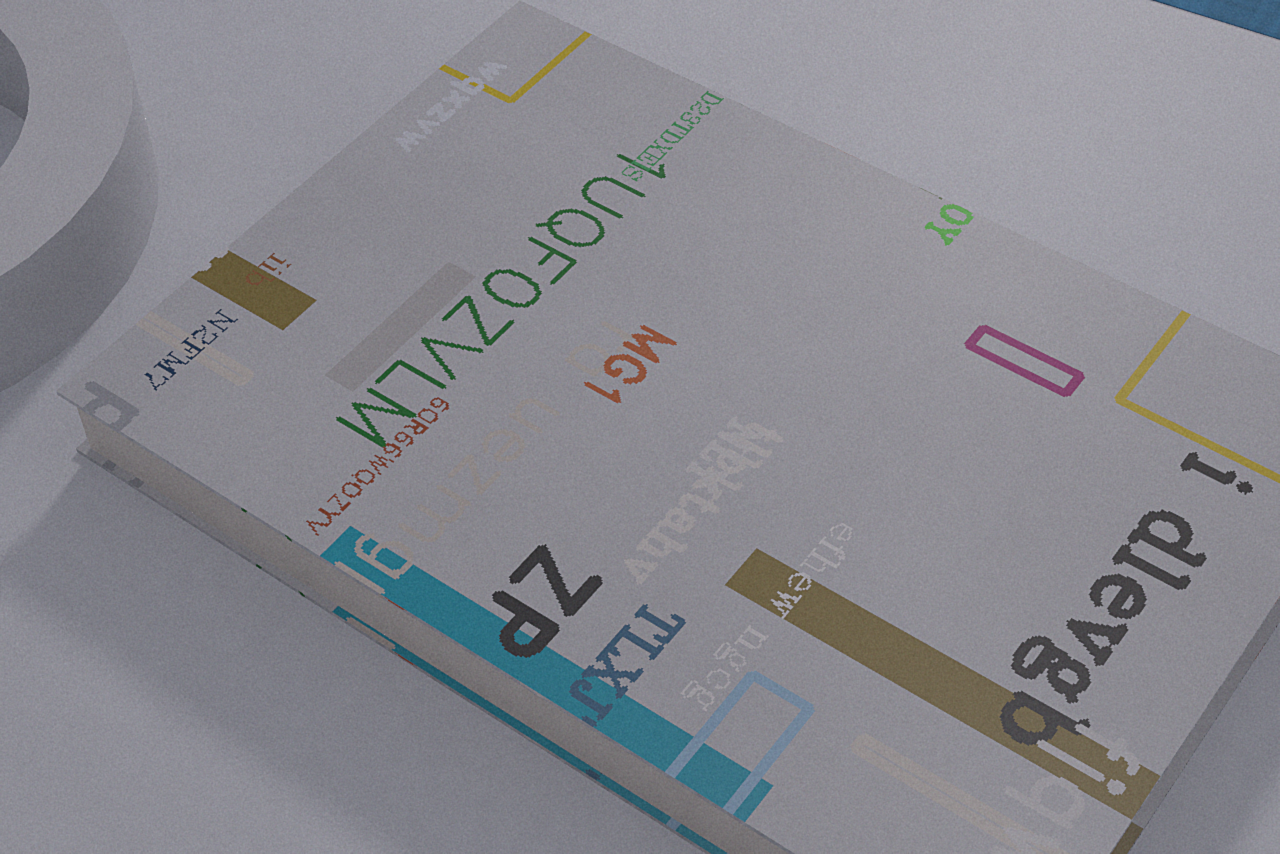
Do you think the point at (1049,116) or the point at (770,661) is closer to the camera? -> The point at (770,661) is in front.
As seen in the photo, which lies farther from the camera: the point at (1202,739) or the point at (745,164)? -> Looks like the point at (745,164).
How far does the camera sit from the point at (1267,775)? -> The point at (1267,775) sits about 0.319 metres away.
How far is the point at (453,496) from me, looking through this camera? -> Its depth is about 0.335 metres.
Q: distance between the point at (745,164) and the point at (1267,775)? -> About 0.139 metres.
